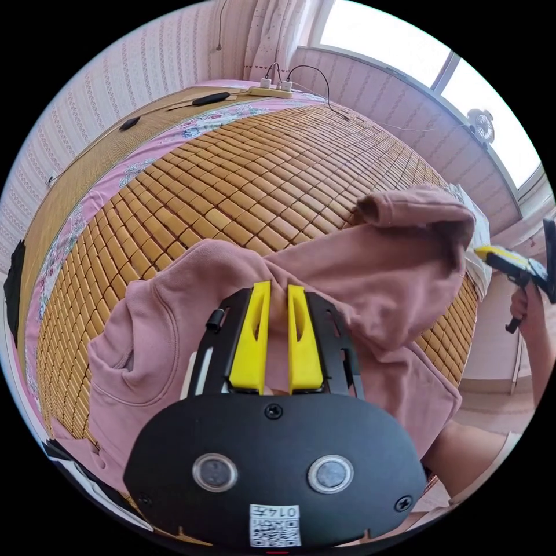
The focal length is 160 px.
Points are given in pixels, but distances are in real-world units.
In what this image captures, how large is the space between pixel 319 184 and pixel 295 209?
4.18 inches

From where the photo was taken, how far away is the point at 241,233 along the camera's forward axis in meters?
0.262

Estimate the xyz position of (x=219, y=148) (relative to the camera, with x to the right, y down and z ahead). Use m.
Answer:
(-0.163, -0.360, 0.328)

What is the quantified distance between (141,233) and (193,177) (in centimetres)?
16.9

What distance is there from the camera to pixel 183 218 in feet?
0.843

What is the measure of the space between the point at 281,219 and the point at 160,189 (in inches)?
11.42

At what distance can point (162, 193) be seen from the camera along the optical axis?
0.891ft

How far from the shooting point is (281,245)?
0.264 m

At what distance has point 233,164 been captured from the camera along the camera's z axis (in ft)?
1.022

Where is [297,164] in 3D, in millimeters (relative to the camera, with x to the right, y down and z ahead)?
(43, -290, 335)

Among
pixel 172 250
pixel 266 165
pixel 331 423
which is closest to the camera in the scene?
pixel 331 423

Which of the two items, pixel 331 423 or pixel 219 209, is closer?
pixel 331 423

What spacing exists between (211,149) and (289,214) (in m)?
0.308

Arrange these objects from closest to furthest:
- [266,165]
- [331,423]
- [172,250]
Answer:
[331,423], [172,250], [266,165]

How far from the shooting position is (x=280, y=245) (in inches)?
10.39

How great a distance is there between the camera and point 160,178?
11.09 inches

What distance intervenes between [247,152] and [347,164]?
272 mm

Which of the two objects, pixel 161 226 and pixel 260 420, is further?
pixel 161 226

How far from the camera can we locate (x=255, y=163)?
12.52 inches

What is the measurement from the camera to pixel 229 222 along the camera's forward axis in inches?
10.46

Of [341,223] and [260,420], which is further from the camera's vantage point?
[341,223]

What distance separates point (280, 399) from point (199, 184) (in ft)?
1.262

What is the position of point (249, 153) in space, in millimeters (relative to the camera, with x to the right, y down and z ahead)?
(-76, -329, 330)
